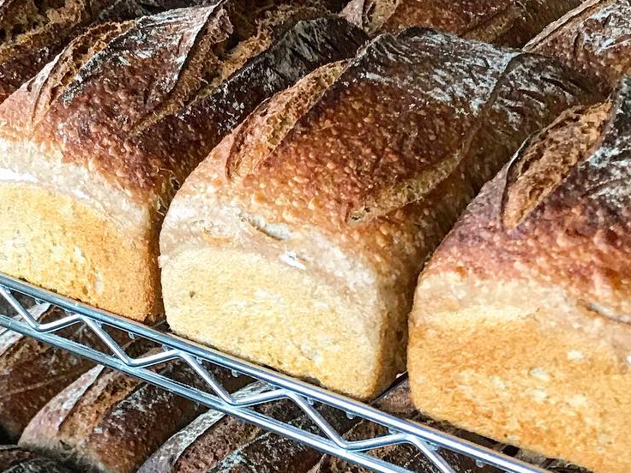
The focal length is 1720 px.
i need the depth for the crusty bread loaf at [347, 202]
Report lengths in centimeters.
76.1
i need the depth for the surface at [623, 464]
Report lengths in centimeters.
72.7
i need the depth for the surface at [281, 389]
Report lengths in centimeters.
78.2
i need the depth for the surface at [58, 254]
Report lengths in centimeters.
86.5
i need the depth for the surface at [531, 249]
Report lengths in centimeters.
71.5
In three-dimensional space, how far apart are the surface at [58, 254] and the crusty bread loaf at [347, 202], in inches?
6.8
